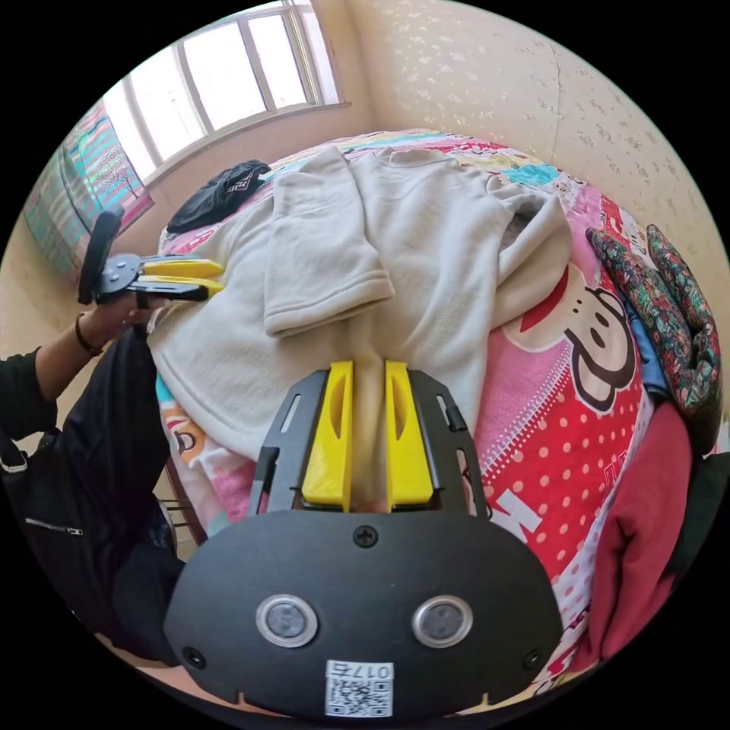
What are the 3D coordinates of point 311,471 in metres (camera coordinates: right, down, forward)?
(-0.018, 0.033, 0.067)

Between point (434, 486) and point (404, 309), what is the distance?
0.125 meters

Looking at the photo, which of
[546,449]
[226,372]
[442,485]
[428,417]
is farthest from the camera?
[226,372]

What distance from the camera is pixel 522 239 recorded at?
0.495 feet

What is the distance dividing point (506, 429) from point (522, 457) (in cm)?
2.4

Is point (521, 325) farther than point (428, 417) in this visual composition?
Yes

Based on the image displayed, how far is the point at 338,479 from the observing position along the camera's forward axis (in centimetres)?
6.4

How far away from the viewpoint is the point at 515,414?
5.19 inches

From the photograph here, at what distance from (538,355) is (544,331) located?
3.3cm

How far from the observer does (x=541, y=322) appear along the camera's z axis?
0.164m

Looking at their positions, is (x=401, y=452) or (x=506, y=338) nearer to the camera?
(x=401, y=452)

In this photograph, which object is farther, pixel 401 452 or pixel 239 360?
pixel 239 360

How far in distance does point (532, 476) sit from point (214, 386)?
0.248 m

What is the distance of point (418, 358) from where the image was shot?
142 millimetres

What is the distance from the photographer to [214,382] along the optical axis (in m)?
0.148

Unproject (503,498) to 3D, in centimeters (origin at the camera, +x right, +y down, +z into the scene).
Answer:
(9.1, 8.2, 10.7)

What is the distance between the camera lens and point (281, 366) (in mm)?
147

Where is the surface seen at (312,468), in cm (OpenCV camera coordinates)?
(-1.8, 3.3, 6.7)

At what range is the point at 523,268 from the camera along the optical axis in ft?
0.540

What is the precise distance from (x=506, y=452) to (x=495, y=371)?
6.4 centimetres

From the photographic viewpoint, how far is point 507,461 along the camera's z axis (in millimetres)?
118

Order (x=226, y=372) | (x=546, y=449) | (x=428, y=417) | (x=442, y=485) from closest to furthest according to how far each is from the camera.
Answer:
(x=442, y=485)
(x=428, y=417)
(x=546, y=449)
(x=226, y=372)
